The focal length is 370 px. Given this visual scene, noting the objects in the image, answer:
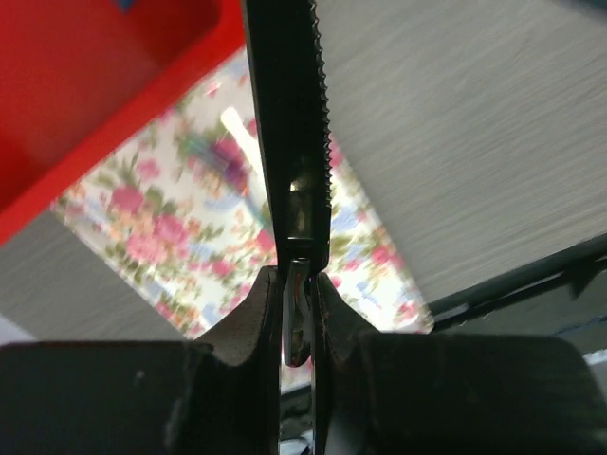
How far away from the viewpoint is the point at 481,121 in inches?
10.10

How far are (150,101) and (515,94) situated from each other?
0.745 feet

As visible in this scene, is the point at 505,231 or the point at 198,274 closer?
the point at 505,231

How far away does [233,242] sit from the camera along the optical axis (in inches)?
12.35

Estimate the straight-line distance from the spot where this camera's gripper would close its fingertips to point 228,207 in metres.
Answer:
0.161

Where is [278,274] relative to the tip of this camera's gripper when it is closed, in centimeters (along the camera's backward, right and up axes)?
(1.4, -0.6, 0.2)

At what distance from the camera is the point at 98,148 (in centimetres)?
19.2

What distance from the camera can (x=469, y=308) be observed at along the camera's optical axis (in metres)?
0.360

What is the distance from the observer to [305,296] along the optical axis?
135 millimetres

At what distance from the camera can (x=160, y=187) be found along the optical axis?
28.8 cm

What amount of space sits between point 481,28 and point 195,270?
28.1 cm

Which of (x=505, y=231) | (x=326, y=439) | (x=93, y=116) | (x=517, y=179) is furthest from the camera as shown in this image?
(x=505, y=231)

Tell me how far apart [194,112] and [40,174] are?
13.8 centimetres

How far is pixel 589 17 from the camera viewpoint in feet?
0.725

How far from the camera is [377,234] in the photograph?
0.306 meters

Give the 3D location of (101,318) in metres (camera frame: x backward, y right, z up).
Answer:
(-0.375, -0.206, -0.090)

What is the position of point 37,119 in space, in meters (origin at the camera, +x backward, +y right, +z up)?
(-0.262, -0.190, 0.078)

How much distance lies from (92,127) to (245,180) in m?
0.114

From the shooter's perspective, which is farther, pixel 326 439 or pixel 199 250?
pixel 199 250

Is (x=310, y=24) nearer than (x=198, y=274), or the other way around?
(x=310, y=24)

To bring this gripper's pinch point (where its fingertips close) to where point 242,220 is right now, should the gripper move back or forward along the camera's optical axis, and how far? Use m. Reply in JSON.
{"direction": "forward", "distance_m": 0.152}

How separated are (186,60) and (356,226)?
0.592ft

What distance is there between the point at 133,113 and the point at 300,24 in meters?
0.127

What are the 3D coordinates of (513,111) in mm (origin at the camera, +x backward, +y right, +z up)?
(-252, 143, 81)

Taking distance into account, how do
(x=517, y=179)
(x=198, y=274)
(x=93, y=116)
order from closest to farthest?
(x=93, y=116) < (x=517, y=179) < (x=198, y=274)

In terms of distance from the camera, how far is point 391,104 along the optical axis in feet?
0.825

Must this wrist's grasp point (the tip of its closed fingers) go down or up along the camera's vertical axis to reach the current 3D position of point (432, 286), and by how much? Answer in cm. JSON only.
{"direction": "down", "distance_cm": 3.4}
